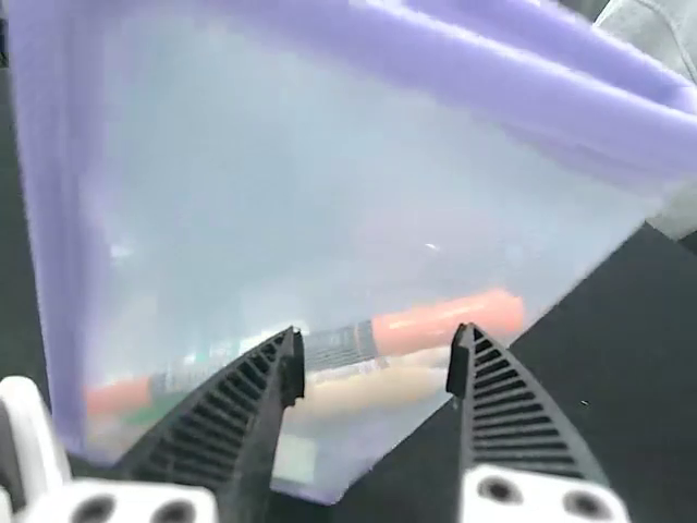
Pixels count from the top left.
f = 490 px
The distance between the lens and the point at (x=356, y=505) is 24.5 centimeters.
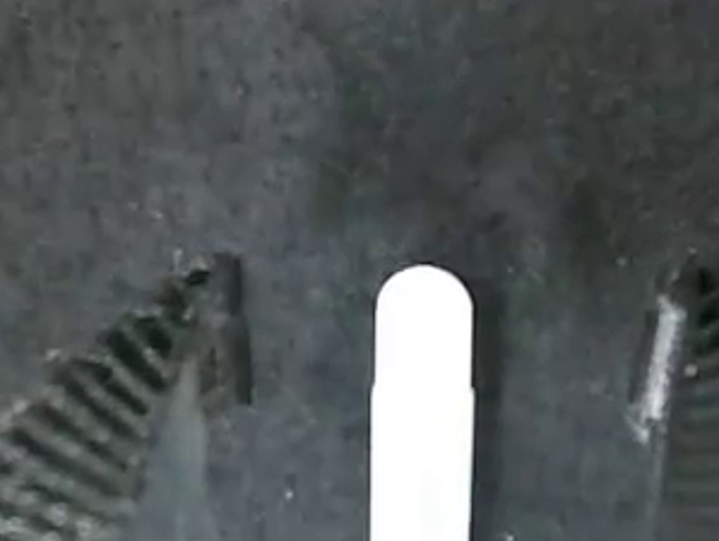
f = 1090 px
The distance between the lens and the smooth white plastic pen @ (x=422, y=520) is 15.8 centimeters.
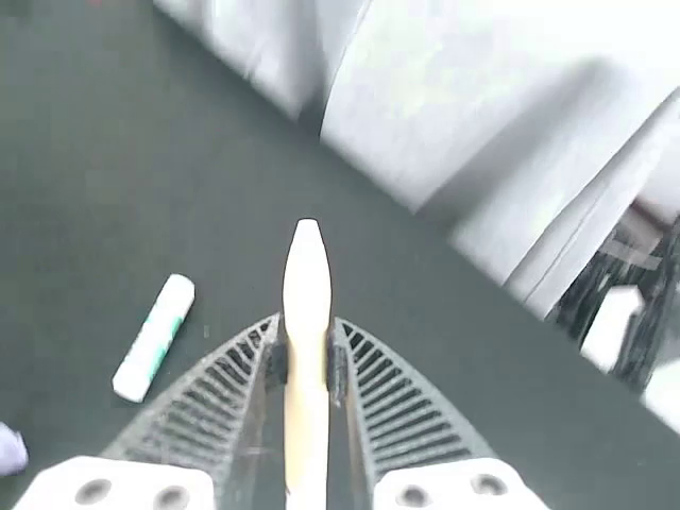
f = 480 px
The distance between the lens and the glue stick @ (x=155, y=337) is 34.2 centimeters.
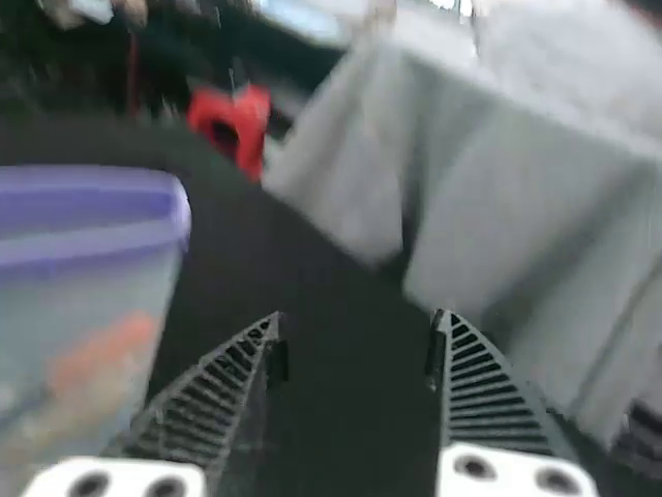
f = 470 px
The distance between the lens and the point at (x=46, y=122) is 56.3 centimeters.
